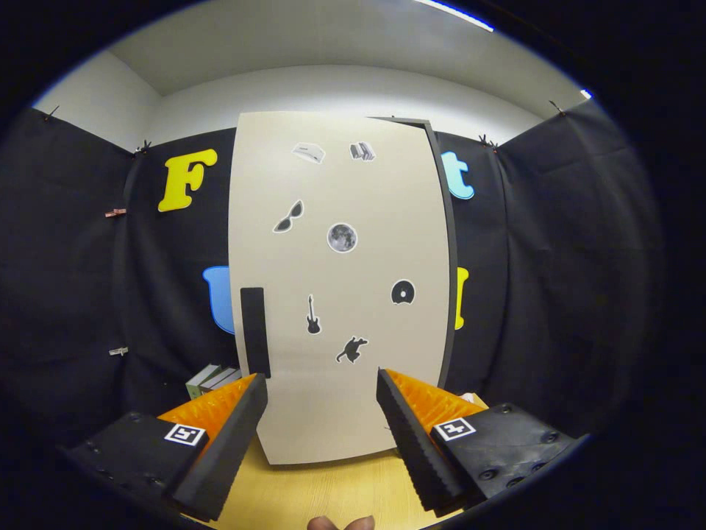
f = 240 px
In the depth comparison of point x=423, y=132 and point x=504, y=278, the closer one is point x=423, y=132.
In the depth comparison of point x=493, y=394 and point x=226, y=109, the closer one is point x=226, y=109.
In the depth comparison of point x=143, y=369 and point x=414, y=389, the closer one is point x=414, y=389.
